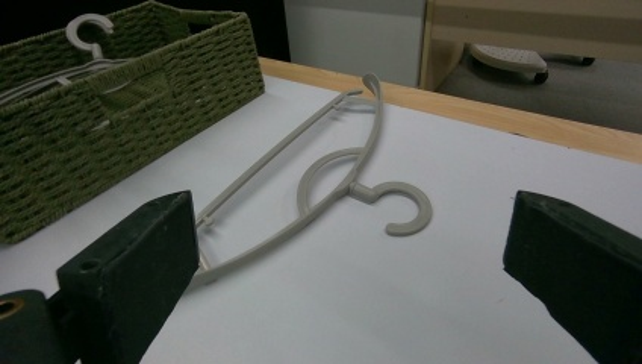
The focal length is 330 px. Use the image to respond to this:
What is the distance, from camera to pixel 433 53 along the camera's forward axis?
1457mm

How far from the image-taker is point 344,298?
25.7 centimetres

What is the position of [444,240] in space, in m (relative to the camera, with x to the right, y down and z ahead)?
(0.108, 0.051, 0.286)

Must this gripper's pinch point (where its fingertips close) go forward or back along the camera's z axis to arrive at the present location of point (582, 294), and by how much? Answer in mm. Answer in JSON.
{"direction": "back", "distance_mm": 41}

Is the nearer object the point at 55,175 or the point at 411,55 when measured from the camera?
the point at 55,175

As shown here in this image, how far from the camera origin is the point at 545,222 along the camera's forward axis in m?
0.079

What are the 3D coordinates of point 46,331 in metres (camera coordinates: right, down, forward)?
(-0.043, 0.023, 0.051)

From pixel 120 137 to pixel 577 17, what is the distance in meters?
1.362

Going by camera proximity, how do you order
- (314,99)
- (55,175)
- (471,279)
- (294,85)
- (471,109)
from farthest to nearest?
(294,85), (314,99), (471,109), (55,175), (471,279)

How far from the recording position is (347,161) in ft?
1.244

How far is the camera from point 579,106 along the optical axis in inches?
55.55

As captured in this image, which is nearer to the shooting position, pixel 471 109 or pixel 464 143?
pixel 464 143

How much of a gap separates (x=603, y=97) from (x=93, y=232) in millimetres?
1894

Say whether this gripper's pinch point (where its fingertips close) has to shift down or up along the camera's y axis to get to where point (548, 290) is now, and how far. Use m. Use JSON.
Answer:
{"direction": "down", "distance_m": 0.020}

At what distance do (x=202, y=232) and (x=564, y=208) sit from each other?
0.994ft

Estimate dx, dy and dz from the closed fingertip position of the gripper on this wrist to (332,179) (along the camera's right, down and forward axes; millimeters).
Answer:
(4, -9, 246)

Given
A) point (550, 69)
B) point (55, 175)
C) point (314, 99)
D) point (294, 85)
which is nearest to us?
point (55, 175)

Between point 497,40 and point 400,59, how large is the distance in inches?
15.42

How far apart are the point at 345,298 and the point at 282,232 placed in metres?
0.083

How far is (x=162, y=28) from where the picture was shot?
1.977 ft

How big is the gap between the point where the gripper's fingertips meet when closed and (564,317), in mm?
65

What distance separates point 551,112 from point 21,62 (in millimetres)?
1707

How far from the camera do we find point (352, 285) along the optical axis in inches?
10.35

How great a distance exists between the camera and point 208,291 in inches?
10.75

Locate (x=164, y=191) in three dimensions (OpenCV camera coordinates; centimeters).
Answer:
(-17.9, 1.2, 37.6)

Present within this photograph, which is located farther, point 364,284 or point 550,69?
point 550,69

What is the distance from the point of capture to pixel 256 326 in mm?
246
